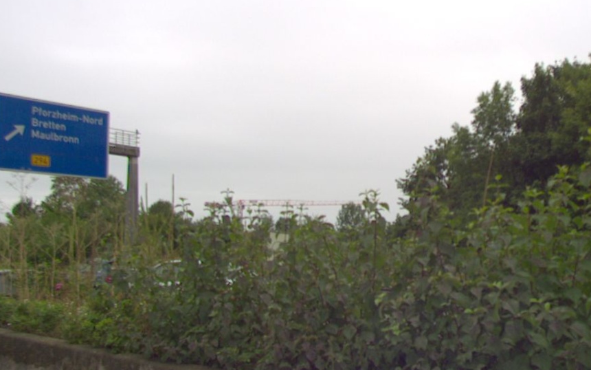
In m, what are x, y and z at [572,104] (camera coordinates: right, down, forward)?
(14.33, -4.08, 34.37)

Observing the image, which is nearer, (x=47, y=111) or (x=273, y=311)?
(x=273, y=311)

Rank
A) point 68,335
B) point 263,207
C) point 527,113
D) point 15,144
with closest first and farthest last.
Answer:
point 263,207 → point 68,335 → point 527,113 → point 15,144

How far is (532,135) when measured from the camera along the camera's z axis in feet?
113

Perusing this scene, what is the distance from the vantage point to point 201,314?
431 cm

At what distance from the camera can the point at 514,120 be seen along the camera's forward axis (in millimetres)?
36006

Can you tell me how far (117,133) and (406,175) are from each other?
61.9 feet

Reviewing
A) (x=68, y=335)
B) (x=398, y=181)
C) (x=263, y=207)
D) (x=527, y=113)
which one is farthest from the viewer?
(x=398, y=181)

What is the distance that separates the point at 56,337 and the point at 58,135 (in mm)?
40117

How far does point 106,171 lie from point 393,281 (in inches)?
1715

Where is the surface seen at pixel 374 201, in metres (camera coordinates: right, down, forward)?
(0.39, 0.07, 3.25)

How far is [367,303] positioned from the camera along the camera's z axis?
11.0ft

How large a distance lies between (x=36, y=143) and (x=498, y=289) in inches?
1701

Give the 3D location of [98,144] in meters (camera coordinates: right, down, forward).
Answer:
(-12.14, -2.37, 45.29)

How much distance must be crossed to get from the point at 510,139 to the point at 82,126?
2599 cm

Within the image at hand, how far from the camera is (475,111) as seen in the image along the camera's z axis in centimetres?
3644

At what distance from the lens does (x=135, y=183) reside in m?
47.2

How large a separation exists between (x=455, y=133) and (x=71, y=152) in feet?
76.3

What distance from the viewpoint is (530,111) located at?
115ft

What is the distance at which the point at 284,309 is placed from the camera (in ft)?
13.4

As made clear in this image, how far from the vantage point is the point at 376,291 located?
3405mm

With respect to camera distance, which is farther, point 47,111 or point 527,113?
point 47,111
